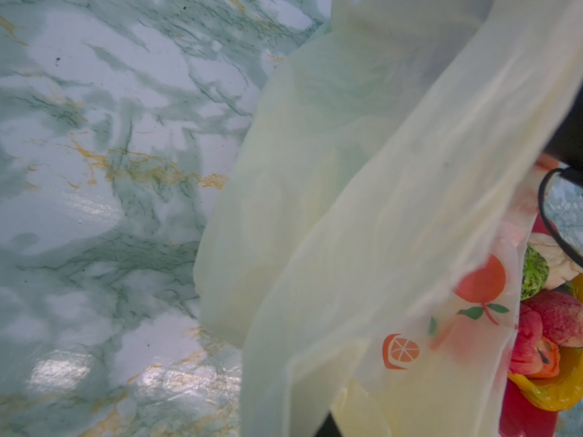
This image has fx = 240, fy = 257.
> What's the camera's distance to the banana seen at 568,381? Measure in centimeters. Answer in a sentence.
Along the camera's viewing axis, the banana seen at 568,381 is 28.1 cm out.
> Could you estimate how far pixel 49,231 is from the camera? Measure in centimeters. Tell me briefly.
The range from the camera to pixel 49,231 is 13.7 cm.
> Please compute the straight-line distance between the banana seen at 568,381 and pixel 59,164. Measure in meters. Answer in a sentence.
Pixel 59,164 lies at a distance from the banana seen at 568,381 of about 0.499 m.
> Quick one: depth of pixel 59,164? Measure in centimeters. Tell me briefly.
From the lens, pixel 59,164 is about 13.9 cm away.
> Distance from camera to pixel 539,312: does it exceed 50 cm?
no
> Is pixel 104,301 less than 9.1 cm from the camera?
no
